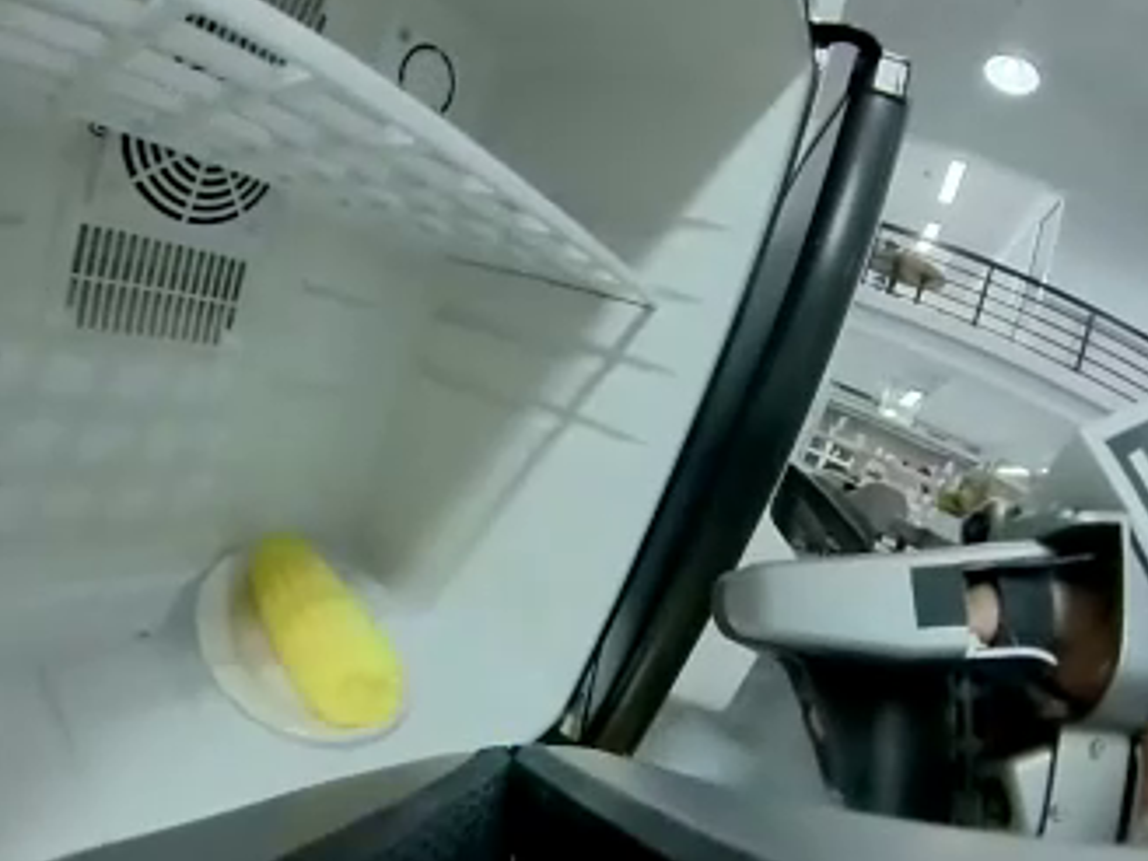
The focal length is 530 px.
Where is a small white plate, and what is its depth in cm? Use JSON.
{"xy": [232, 642], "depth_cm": 28.0}
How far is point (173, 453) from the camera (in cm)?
26.9
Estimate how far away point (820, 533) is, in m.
1.561
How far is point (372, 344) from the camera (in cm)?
34.5
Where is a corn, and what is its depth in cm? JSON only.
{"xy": [327, 638], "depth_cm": 25.0}
